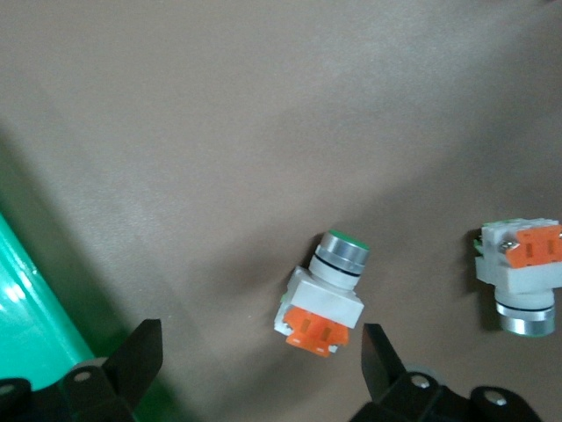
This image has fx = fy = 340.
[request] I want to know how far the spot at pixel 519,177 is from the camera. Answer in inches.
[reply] 7.9 in
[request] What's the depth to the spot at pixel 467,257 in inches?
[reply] 8.1 in
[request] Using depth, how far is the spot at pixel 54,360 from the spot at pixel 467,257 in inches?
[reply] 10.0 in
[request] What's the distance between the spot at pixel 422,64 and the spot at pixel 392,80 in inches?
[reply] 0.8 in
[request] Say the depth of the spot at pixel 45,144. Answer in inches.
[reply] 7.3 in
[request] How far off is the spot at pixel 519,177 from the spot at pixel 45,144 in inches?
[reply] 10.7 in
